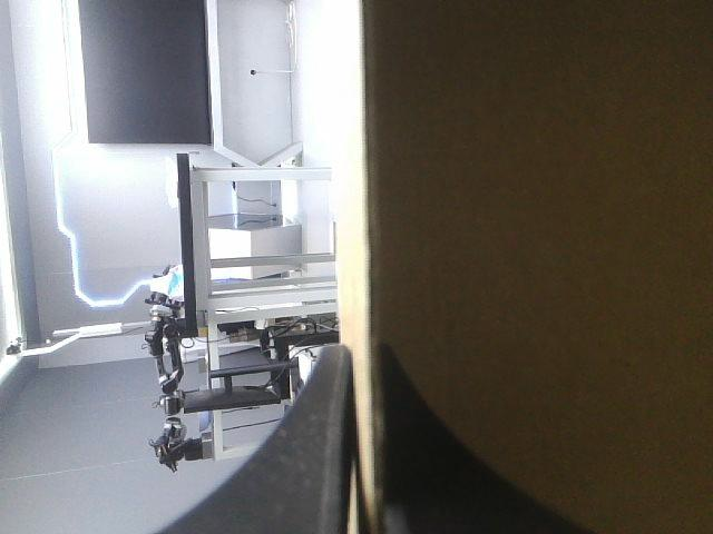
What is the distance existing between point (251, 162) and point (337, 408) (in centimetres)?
549.2

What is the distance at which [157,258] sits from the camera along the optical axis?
15.860ft

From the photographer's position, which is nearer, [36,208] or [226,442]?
[226,442]

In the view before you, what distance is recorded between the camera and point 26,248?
4.66m

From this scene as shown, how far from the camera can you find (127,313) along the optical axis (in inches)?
188.19

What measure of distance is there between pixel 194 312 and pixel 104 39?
3.42m

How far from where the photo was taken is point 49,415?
13.264 ft

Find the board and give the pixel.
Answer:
(535,223)

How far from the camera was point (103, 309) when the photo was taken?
479.4 centimetres

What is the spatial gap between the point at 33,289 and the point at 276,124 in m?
2.61

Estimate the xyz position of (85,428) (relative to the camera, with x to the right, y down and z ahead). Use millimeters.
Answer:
(-1875, 1335, 3915)

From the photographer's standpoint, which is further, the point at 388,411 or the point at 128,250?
the point at 128,250

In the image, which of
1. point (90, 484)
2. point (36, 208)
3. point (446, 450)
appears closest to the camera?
point (446, 450)

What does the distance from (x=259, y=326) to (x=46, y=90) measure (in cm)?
309.1

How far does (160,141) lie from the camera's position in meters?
5.04

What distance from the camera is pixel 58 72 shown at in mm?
4802

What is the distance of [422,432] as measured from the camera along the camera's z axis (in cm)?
8.1

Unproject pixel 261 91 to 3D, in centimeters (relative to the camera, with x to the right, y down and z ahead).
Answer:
(-88.5, -144.9, 539.1)
